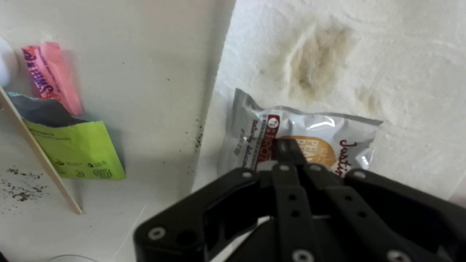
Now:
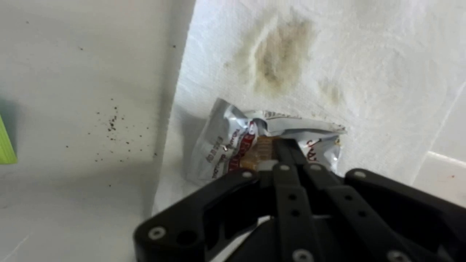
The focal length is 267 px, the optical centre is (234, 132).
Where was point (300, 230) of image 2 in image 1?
on the gripper
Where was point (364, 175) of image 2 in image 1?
on the gripper
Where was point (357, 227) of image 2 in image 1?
on the gripper
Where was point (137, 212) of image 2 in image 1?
hidden
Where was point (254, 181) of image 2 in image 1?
on the gripper
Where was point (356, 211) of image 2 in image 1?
on the gripper
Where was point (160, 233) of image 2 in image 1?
on the gripper
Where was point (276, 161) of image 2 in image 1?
on the gripper
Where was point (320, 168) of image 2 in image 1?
on the gripper
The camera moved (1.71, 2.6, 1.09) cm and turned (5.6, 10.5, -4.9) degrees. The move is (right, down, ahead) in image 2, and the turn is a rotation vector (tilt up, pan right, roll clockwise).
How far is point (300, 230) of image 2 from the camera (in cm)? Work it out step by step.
In image 1: it moves with the camera, so can't triangulate
Estimated depth ≈ 7.8 cm
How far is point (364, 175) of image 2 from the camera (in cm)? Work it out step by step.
In image 1: it moves with the camera, so can't triangulate
Estimated depth ≈ 11.9 cm
